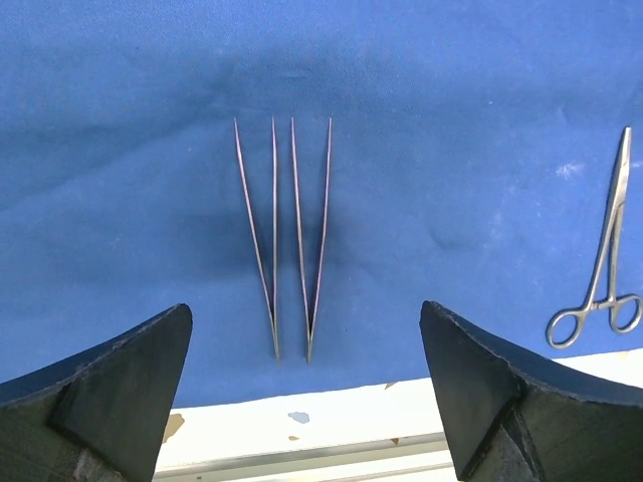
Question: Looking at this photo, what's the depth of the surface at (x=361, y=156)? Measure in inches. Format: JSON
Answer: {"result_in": 7.4}

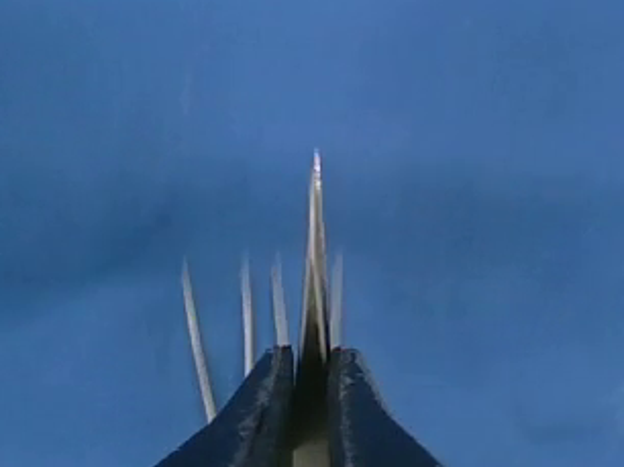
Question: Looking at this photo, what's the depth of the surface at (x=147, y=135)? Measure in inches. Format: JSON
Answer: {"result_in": 8.2}

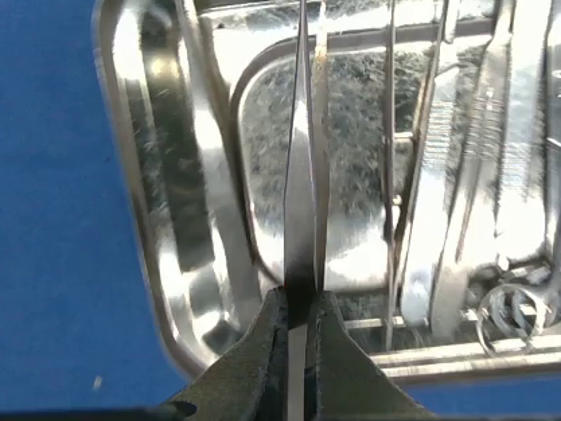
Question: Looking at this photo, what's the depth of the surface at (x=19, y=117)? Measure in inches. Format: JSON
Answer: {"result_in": 7.5}

